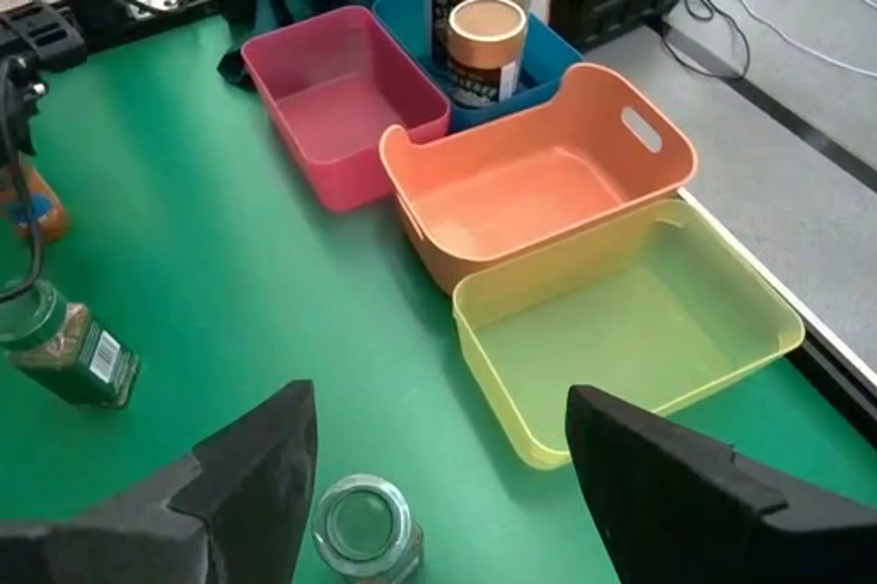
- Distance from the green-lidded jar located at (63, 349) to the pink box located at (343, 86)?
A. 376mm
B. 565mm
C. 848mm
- A
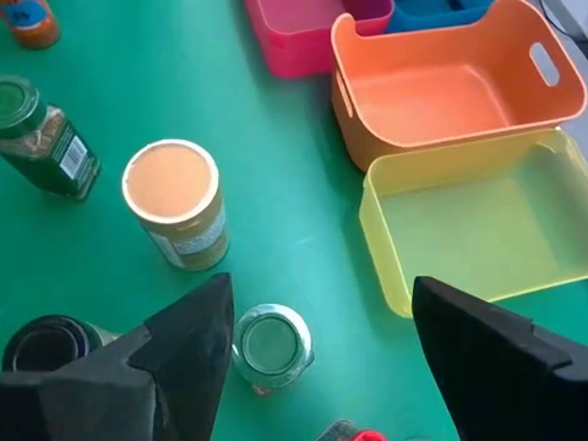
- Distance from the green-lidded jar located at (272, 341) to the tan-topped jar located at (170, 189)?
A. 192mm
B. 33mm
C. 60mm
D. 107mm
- D
